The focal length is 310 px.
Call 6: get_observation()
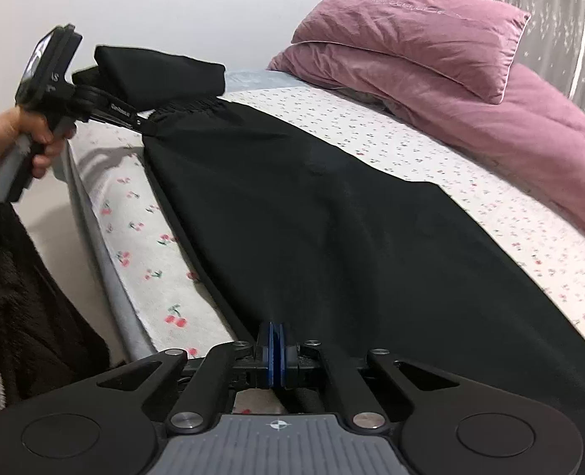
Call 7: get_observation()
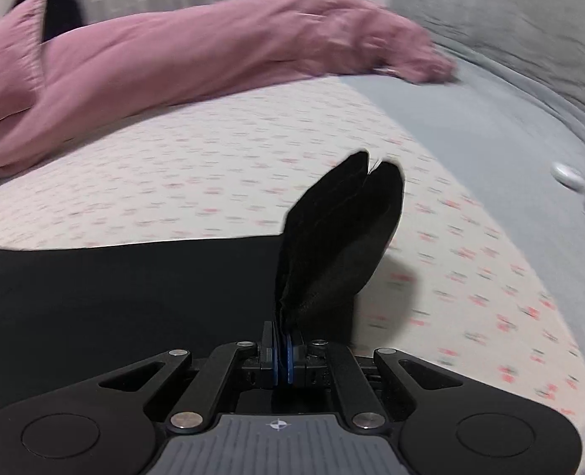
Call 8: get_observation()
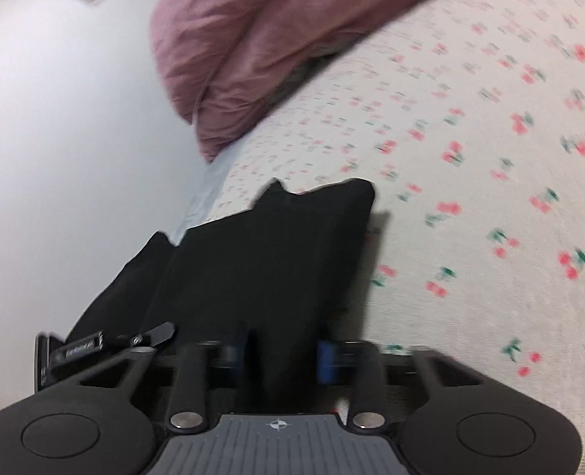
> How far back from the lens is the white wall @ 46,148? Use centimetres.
I'd estimate 91.8 centimetres.
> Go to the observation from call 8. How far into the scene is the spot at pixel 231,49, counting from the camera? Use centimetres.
I'd say 51.3 centimetres.
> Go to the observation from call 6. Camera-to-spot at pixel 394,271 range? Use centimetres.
Approximately 23.3 centimetres.
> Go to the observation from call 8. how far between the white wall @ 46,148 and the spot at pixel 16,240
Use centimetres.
Around 38.5 centimetres, point to point.
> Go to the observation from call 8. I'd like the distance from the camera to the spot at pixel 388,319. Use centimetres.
It's roughly 15.1 centimetres from the lens.
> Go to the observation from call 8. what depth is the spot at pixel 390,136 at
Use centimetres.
25.2 centimetres.
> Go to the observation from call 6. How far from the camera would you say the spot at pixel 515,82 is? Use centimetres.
The spot at pixel 515,82 sits about 54.2 centimetres away.
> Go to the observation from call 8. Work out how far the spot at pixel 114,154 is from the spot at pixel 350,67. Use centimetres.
Just about 101.0 centimetres.
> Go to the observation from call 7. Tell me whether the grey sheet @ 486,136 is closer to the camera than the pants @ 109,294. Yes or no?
No
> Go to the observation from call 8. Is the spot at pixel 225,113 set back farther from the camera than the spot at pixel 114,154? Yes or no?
No
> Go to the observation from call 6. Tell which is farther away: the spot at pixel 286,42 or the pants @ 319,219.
The spot at pixel 286,42 is deeper.
